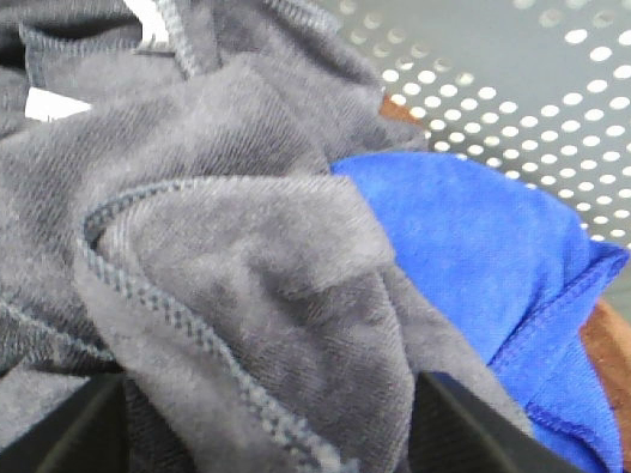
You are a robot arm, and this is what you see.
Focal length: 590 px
[request] So how far away from us is the small white tag at pixel (47, 107) in this picture?
Options: 0.09m | 0.33m | 0.05m | 0.18m
[reply] 0.18m
[request] Gripper-to-small white tag at pixel (47, 107) alignment offset, please.
Options: 0.06m to the left; 0.05m down | 0.06m to the right; 0.05m up | 0.06m to the left; 0.05m up | 0.06m to the right; 0.05m down
[reply] 0.06m to the left; 0.05m up
